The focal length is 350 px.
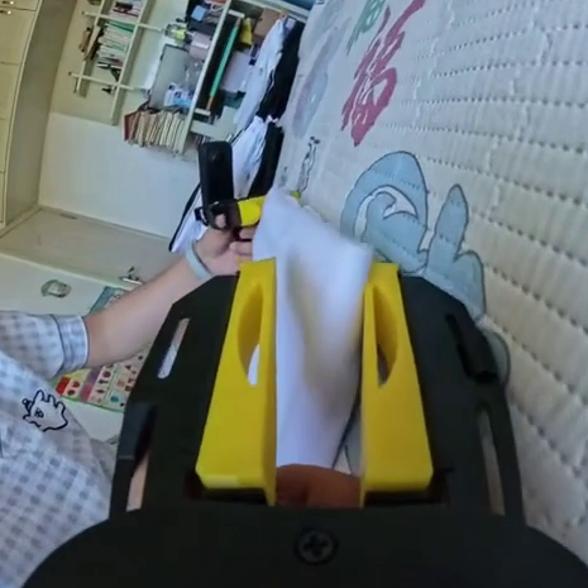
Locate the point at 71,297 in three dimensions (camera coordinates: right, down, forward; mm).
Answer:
(-1697, 46, 2418)

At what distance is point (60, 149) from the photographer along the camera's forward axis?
3133mm

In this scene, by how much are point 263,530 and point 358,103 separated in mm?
343

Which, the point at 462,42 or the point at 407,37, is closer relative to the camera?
the point at 462,42

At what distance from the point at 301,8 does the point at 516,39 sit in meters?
3.032

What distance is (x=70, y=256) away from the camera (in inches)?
112.86

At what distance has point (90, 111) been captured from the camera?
9.870 ft

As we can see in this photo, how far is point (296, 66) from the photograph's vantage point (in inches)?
31.18

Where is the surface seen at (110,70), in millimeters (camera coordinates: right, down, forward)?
(-1827, -2129, 2781)

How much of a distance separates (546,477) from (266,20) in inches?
124.28

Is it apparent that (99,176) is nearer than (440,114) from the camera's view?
No

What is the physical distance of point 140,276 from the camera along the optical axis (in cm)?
298.7

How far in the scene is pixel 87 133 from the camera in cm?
310.1

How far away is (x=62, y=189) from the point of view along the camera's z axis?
3355 millimetres

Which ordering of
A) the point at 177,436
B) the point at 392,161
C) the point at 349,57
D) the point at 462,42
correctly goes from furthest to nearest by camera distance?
the point at 349,57, the point at 392,161, the point at 462,42, the point at 177,436

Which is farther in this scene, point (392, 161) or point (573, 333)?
point (392, 161)

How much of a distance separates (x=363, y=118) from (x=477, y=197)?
18.7 cm

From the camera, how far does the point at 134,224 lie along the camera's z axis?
370.9 cm

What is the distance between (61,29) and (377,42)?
3.971 metres

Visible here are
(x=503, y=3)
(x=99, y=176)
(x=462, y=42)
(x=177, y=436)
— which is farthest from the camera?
(x=99, y=176)

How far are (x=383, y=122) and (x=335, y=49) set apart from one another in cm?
33.2

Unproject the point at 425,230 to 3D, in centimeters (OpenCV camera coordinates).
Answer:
(6.7, -3.2, 17.0)

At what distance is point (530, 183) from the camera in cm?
10.8
